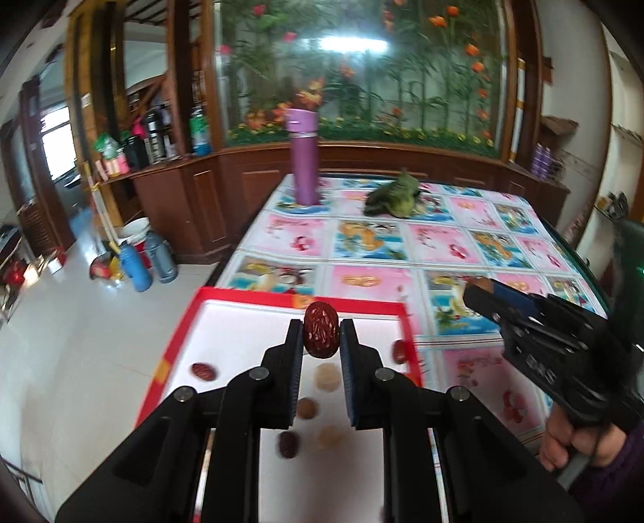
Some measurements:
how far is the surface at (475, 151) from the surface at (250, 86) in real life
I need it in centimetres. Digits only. 136.8
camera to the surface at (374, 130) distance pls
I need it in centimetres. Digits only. 120.9
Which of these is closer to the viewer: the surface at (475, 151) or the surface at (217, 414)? surface at (217, 414)
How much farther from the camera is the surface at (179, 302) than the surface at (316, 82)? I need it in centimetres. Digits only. 26.3
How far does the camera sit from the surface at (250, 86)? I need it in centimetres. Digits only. 107.8
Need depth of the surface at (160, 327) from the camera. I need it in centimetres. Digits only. 116.5
